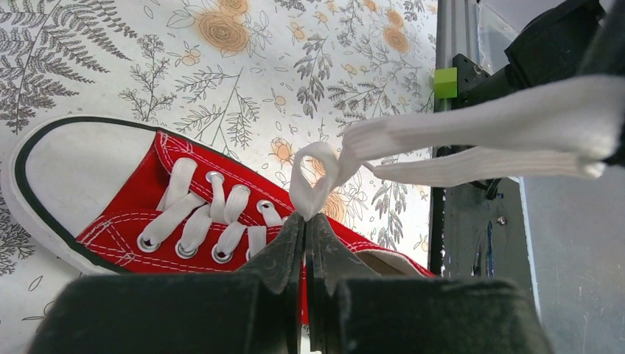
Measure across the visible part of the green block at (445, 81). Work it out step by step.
Real span ≈ 3.5 cm
Opposite edges: (445, 68), (445, 98)
Apparent span = 98 - 68 = 30 px
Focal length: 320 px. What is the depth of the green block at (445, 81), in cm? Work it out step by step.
Distance from the camera = focal length × real span / apparent span = 320 × 3.5 / 30 = 37.3 cm
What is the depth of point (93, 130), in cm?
15.3
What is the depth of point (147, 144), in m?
0.17
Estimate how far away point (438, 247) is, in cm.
28.6
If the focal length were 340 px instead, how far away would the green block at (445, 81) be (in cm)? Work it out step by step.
Distance from the camera = focal length × real span / apparent span = 340 × 3.5 / 30 = 39.7 cm
